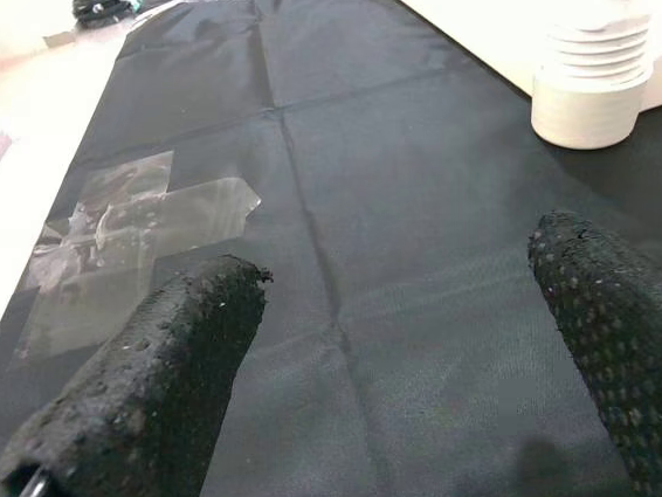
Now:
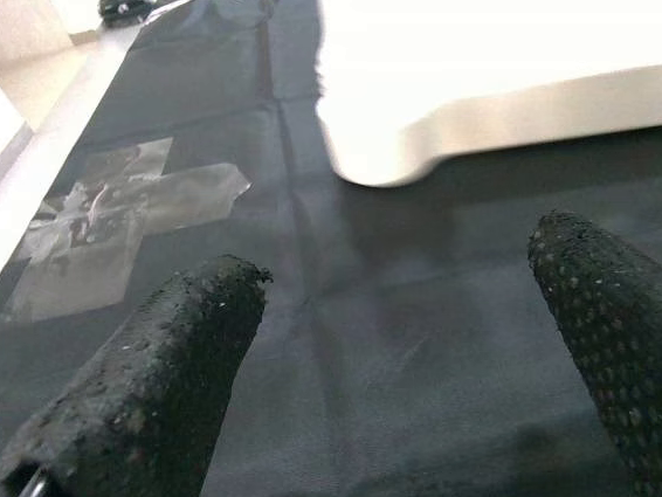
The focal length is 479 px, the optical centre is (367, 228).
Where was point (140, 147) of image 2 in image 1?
[141, 163]
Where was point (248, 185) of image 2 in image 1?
[258, 200]
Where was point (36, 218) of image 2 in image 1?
[40, 242]
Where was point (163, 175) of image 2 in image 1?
[168, 193]
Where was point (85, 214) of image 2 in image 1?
[92, 237]
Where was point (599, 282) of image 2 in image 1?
on the gripper
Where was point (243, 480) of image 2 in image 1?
out of view
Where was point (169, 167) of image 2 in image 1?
[173, 184]
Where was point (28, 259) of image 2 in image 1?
[37, 287]
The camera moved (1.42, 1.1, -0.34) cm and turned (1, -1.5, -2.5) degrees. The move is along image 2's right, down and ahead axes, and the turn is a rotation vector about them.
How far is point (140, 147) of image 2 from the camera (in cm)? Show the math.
Same point in image 1: (141, 163)
Lens distortion: small
With the camera's turn undone = (141, 163) rotated by (-1, 1.5, 2.5) degrees = (159, 163)
Parallax in x = 159 - 140 = 19 px
Pixels from centre = 159 - 367 = -208 px
Depth = (focal length * move right - pixels from centre * move ahead) / parallax = (479 * 1.42 - (-208) * (-0.34)) / 19 = (680.18 - 70.72) / 19 = 609.46 / 19 = 32.1 cm
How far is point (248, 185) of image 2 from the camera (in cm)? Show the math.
Same point in image 1: (258, 200)
Lens distortion: small
With the camera's turn undone = (258, 200) rotated by (-1, 1.5, 2.5) degrees = (272, 204)
Parallax in x = 272 - 248 = 24 px
Pixels from centre = 272 - 367 = -95 px
Depth = (focal length * move right - pixels from centre * move ahead) / parallax = (479 * 1.42 - (-95) * (-0.34)) / 24 = (680.18 - 32.3) / 24 = 647.88 / 24 = 27.0 cm
